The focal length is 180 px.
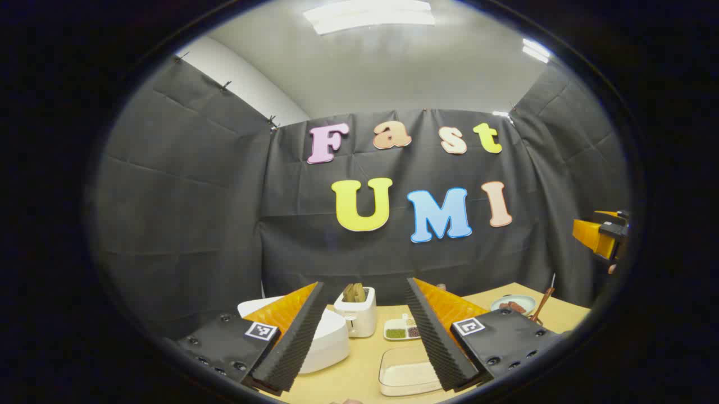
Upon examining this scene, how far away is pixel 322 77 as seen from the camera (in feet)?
6.412

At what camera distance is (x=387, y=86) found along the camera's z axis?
6.938ft

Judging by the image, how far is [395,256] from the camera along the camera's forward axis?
3.008 feet

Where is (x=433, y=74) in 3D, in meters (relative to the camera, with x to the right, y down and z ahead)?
(1.008, -2.008, 1.689)

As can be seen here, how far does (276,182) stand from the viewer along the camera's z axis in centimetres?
116.3

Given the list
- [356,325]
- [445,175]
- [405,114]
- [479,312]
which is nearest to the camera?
[479,312]

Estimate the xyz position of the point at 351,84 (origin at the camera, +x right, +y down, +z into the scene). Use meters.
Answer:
(-0.126, -2.025, 2.124)

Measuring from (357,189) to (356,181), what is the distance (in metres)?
0.058

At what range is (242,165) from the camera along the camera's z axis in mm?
1008

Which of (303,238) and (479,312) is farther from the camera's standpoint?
(303,238)

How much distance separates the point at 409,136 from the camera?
3.518ft

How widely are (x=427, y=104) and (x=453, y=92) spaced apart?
0.519 meters

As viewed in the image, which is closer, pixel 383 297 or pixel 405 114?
pixel 383 297

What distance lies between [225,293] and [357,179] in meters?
1.133

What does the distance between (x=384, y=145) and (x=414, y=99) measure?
2016mm

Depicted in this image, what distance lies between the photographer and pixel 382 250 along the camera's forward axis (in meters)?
0.936

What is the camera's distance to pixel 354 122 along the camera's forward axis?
120.0 cm
